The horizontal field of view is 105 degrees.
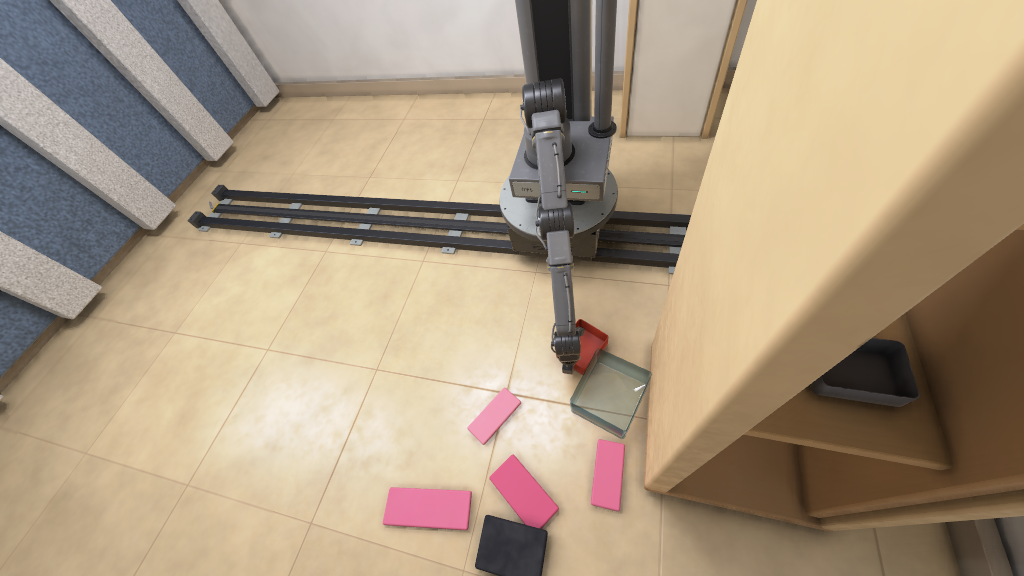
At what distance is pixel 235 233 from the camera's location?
2021 millimetres

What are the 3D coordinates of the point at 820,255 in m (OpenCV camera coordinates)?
(0.207, -0.022, 0.266)

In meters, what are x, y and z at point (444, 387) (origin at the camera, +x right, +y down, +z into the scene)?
(-0.235, 0.346, 1.379)

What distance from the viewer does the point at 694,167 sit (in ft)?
5.770

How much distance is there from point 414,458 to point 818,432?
106.4cm

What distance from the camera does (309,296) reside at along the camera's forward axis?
5.603ft

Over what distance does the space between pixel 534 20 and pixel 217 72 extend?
2.296 metres

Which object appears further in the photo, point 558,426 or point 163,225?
point 163,225

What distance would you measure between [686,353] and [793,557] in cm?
73.6

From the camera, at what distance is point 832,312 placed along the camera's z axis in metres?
0.275

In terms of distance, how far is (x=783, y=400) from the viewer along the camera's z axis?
0.412 m

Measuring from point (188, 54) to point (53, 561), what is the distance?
2399 millimetres

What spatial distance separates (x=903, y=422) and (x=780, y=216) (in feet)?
1.836

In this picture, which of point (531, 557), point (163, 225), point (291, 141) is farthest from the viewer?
point (291, 141)

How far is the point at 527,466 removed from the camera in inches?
47.09

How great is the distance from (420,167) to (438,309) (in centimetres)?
89.9

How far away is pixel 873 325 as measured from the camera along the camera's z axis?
0.277 metres

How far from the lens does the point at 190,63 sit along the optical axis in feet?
7.306

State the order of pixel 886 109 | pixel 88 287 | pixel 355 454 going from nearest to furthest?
pixel 886 109
pixel 355 454
pixel 88 287

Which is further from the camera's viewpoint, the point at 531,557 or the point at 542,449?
the point at 542,449

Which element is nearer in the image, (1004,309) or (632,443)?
(1004,309)

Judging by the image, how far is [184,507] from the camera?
1295 mm

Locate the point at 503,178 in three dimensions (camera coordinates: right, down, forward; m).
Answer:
(-0.041, -0.531, 1.922)
